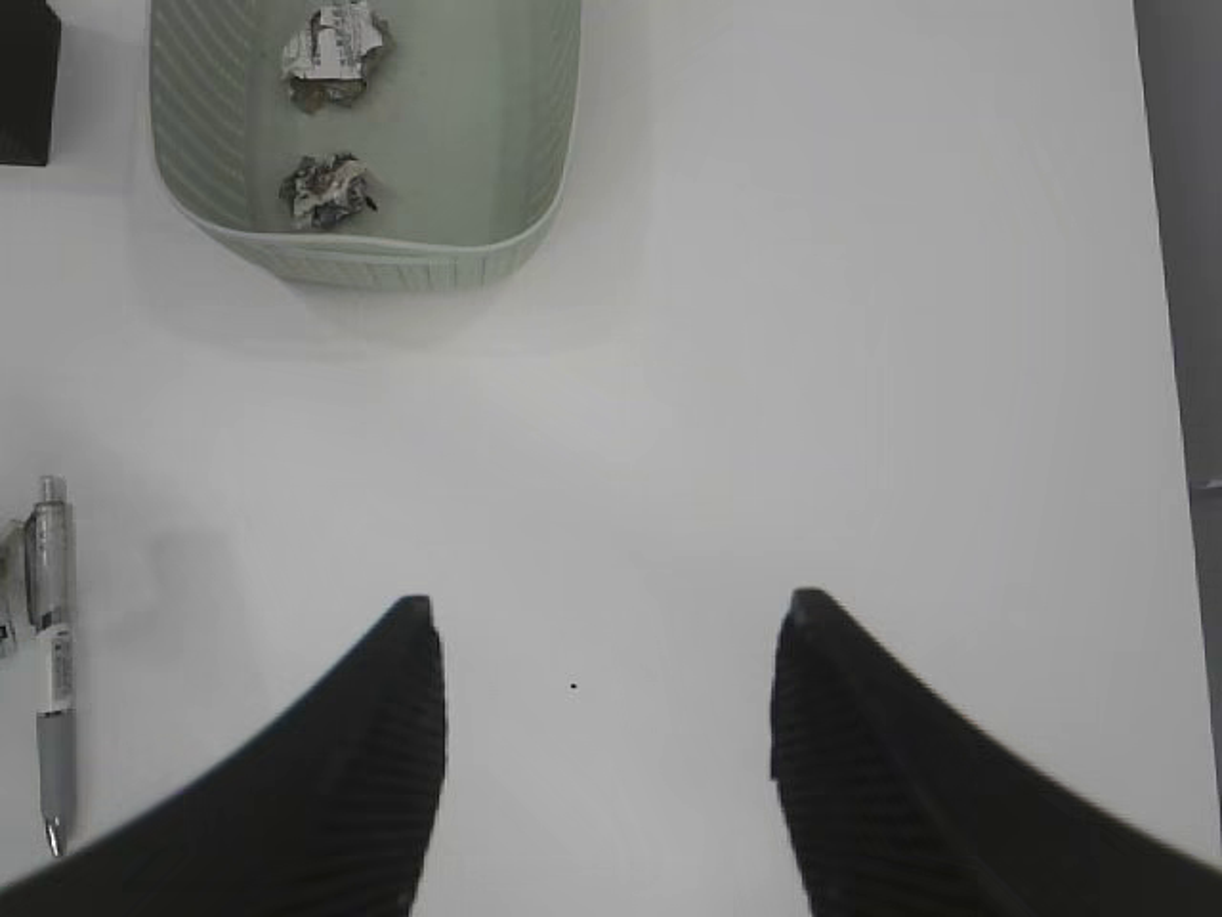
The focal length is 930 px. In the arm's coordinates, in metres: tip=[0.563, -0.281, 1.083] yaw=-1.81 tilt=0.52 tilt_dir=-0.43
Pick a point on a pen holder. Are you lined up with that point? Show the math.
Pen holder: at (31, 29)
Spot straight below the gripper: (519, 537)
Offset right in the picture ~ -0.208 m
Offset up in the picture ~ 0.220 m
Picture right, in the arm's axes = (cos(yaw), sin(yaw)) = (cos(-1.81), sin(-1.81)) = (-0.237, -0.972)
Picture up, in the arm's axes = (-sin(yaw), cos(yaw)) = (0.972, -0.237)
Move = offset right * picture right + offset up * picture up = -0.208 * (-0.237, -0.972) + 0.220 * (0.972, -0.237) = (0.263, 0.150) m
New position = tip + move = (0.563, -0.281) + (0.263, 0.150) = (0.826, -0.131) m
Distance to move = sqrt(0.263**2 + 0.150**2) = 0.303 m
Lined up (within 0.02 m)? 0.303 >= 0.02, so no
